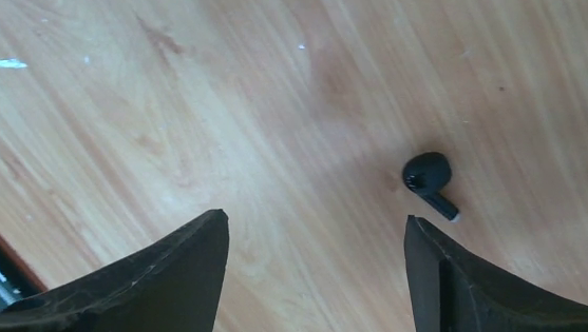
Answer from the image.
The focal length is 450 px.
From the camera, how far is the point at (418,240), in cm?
I'd say 12.1 centimetres.
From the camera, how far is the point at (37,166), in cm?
I'd say 26.4 centimetres.
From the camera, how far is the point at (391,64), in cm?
I'd say 16.1 centimetres.
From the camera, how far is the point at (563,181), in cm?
I'd say 15.5 centimetres.
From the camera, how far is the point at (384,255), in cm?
I'd say 20.0 centimetres.
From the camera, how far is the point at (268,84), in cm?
I'd say 18.4 centimetres.
